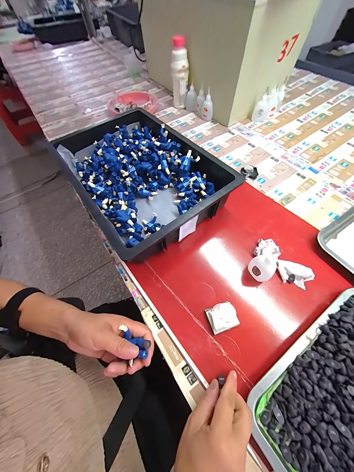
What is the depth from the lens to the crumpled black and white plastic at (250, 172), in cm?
50.4
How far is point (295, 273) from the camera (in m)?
0.32
